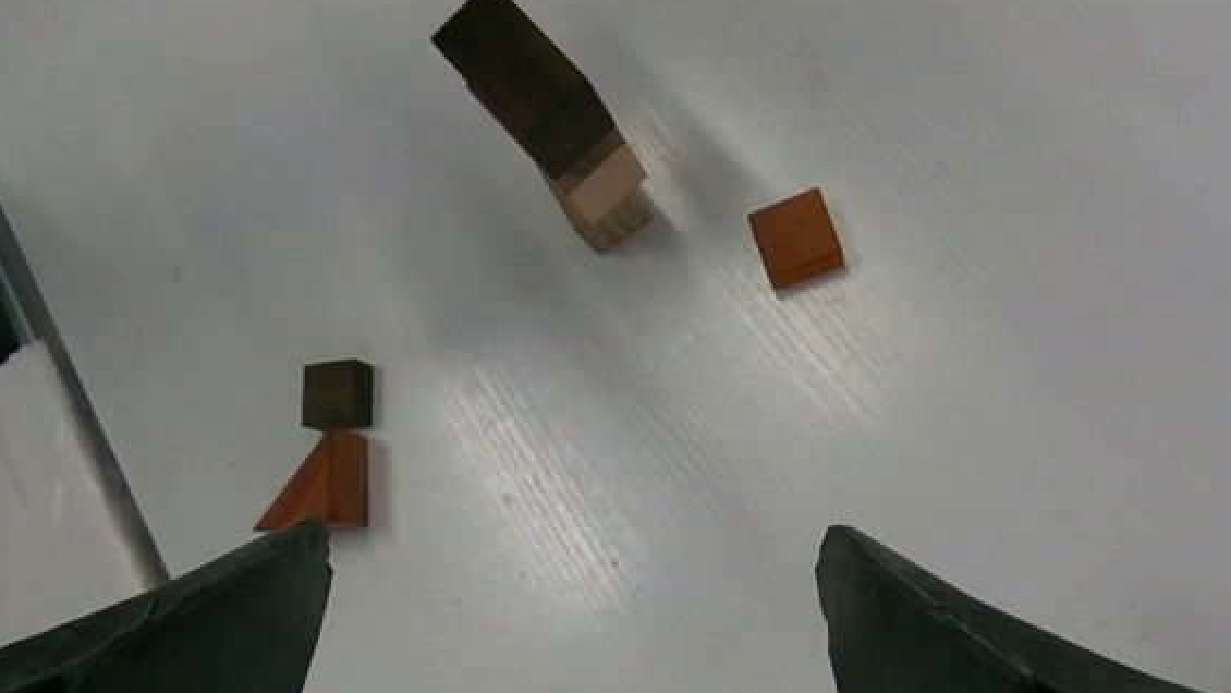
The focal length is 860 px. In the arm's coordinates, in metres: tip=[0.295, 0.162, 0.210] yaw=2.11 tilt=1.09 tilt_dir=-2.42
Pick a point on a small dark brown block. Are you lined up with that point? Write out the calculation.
Small dark brown block: at (338, 391)
Where the gripper would land if it went straight down: (761, 574)
Error right in the image ≈ -0.189 m
Error up in the image ≈ 0.084 m
Image right, in the arm's axes = (cos(yaw), sin(yaw)) = (cos(2.11), sin(2.11)) = (-0.513, 0.858)
Image up, in the arm's axes = (-sin(yaw), cos(yaw)) = (-0.858, -0.513)
Move = error right * image right + error up * image up = -0.189 * (-0.513, 0.858) + 0.084 * (-0.858, -0.513) = (0.025, -0.205) m
Target = tip + move = (0.295, 0.162) + (0.025, -0.205) = (0.320, -0.043) m
Length of the move = sqrt(0.025^2 + (-0.205)^2) = 0.207 m
Lined up (within 0.02 m)? 0.207 >= 0.02, so no
